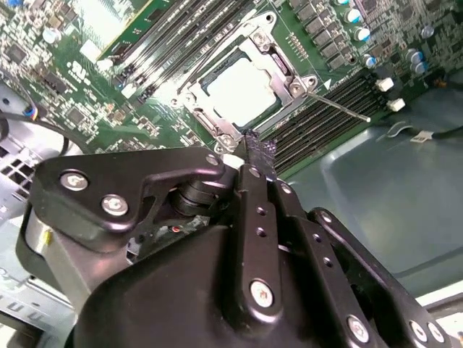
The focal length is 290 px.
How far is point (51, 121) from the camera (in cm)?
24.3
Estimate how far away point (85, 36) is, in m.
0.207
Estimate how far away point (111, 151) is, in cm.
25.8
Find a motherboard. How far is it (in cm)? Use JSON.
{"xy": [132, 75], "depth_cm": 21.5}
